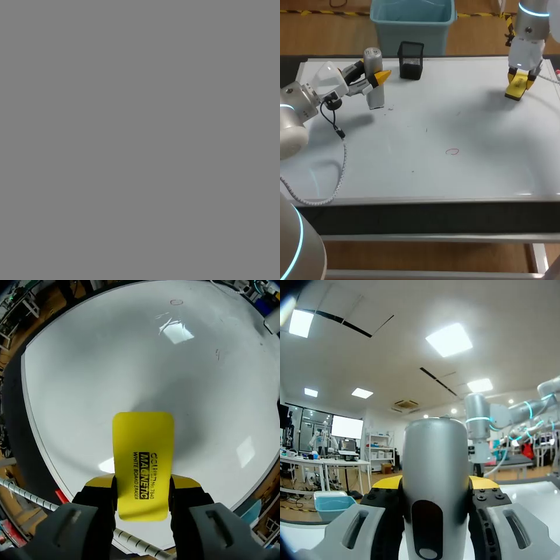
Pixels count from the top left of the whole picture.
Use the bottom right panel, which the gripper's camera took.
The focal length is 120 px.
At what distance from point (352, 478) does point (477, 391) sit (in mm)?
4607

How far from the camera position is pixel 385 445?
17.044ft

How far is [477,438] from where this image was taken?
428mm

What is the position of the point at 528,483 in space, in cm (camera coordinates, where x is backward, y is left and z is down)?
(-37.2, -52.9, 32.2)

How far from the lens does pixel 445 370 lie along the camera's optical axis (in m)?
2.566

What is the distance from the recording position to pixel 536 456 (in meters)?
2.733

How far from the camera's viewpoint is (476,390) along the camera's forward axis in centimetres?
325.7

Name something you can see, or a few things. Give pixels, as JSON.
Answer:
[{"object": "probe", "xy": [436, 472]}]

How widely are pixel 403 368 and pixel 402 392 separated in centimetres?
119.7

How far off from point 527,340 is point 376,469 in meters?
5.806

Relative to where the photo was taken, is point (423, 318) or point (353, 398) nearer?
point (423, 318)

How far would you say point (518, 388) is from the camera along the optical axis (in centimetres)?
277.7

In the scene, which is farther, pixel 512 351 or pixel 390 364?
pixel 390 364

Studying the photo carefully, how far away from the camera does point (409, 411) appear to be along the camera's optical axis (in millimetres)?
5359

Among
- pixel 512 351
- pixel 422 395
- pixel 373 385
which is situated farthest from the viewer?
pixel 422 395

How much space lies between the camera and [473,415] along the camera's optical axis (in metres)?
0.447

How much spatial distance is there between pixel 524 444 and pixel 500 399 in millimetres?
1813

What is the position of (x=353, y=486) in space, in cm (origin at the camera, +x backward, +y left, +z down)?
(-239.6, 169.3, 158.2)
